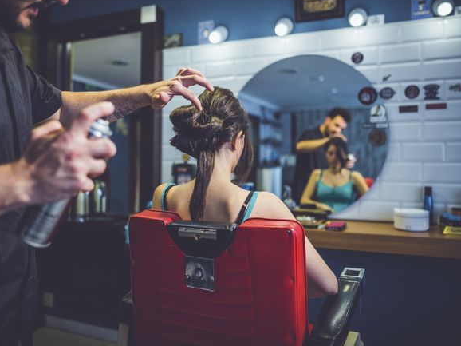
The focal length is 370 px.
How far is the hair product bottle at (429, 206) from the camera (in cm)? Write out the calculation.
Endpoints: (428, 185), (430, 226)
Real size ≈ 23.7 cm
Apparent size = sqrt((430 - 428)^2 + (226 - 185)^2) = 41 px
Distance = focal length * real size / apparent size = 370 * 23.7 / 41 = 213.9 cm
